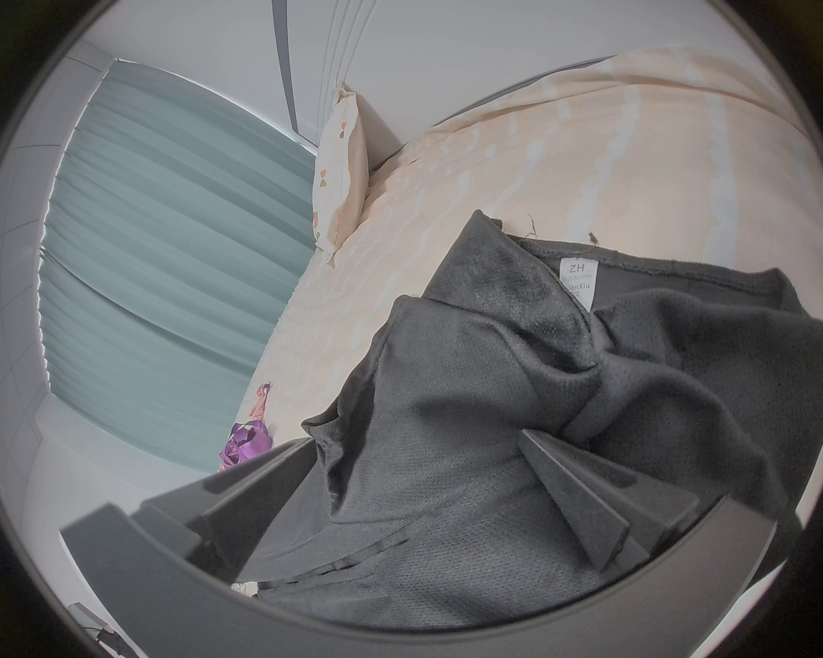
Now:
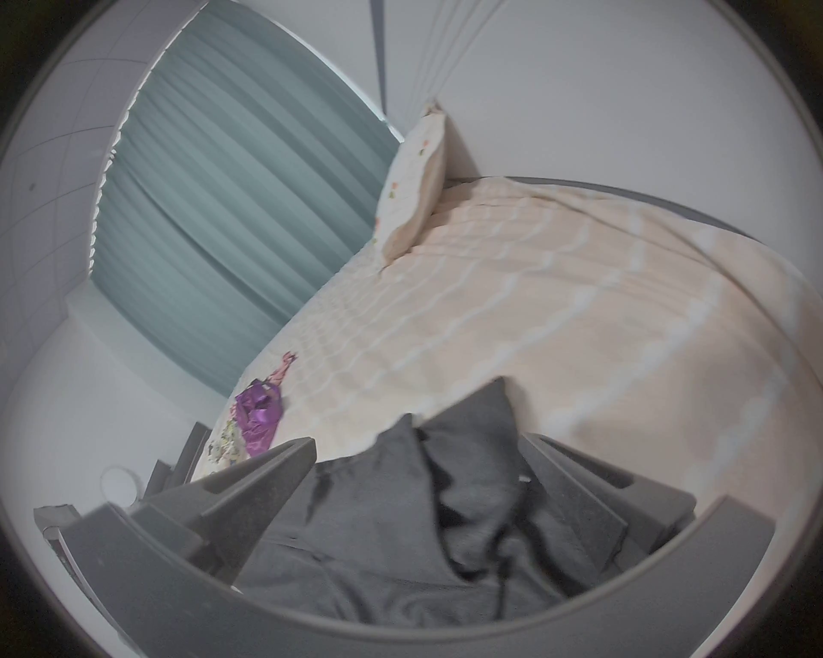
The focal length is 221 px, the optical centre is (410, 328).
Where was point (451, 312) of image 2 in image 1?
[418, 232]
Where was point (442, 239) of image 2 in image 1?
[384, 204]
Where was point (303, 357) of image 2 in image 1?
[278, 378]
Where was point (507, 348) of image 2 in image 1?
[491, 210]
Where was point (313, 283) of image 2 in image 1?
[270, 320]
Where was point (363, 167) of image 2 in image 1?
[288, 192]
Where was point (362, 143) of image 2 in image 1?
[281, 169]
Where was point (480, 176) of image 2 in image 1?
[402, 145]
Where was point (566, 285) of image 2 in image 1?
[516, 152]
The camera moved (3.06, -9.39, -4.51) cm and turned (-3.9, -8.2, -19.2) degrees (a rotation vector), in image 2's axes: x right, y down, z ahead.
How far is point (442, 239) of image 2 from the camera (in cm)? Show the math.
Same point in image 1: (384, 204)
Lens distortion: too large to triangulate
Estimated depth ≈ 45.8 cm
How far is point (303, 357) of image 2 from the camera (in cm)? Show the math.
Same point in image 1: (278, 378)
Lens distortion: too large to triangulate
Estimated depth ≈ 57.9 cm
